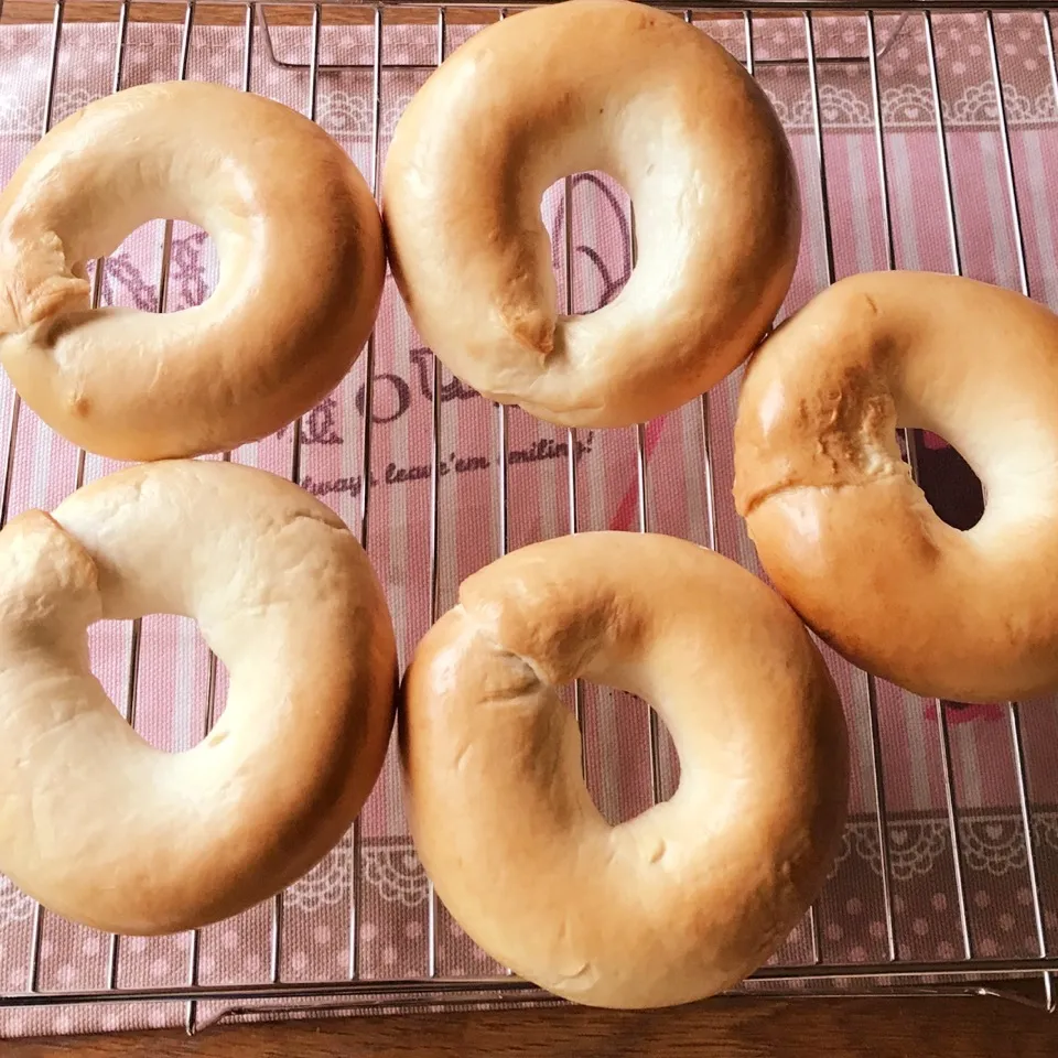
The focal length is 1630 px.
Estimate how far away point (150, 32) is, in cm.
48.1
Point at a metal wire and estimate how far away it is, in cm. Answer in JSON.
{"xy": [433, 530], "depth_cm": 41.4}
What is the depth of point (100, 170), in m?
0.38
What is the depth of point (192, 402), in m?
0.37
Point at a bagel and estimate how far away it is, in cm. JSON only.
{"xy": [539, 797], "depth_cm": 35.0}
